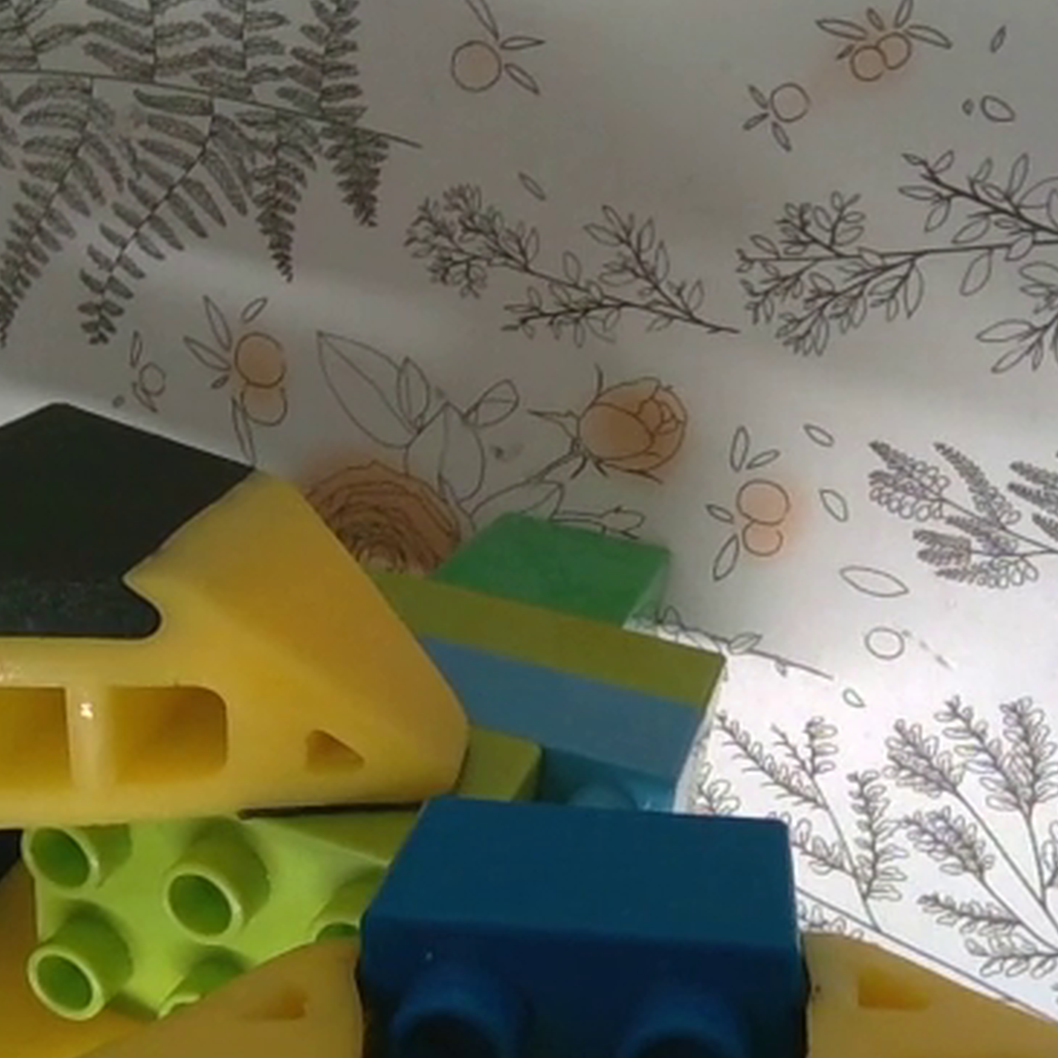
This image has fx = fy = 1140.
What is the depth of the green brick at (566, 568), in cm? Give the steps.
Physical size ≈ 3.4 cm
Edge pixels: (464, 545), (661, 591)
Apparent size = sqrt((661 - 464)^2 + (591 - 545)^2) = 202 px
Depth = focal length * physical size / apparent size = 1140 * 3.4 / 202 = 19.2 cm
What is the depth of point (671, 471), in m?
0.198
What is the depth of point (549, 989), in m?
0.080
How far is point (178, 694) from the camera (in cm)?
11.2
